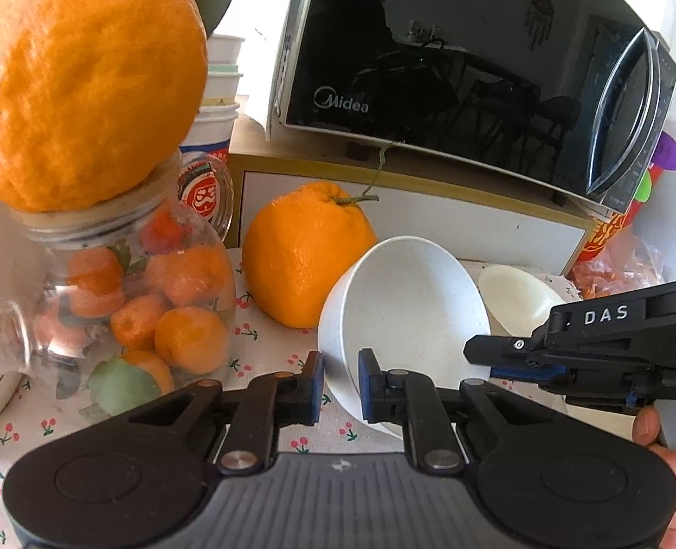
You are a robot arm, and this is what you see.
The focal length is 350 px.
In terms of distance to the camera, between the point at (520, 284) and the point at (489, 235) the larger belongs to the point at (489, 235).
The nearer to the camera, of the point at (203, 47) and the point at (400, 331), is the point at (203, 47).
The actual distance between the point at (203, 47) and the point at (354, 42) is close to one hundred forty-five millimetres.
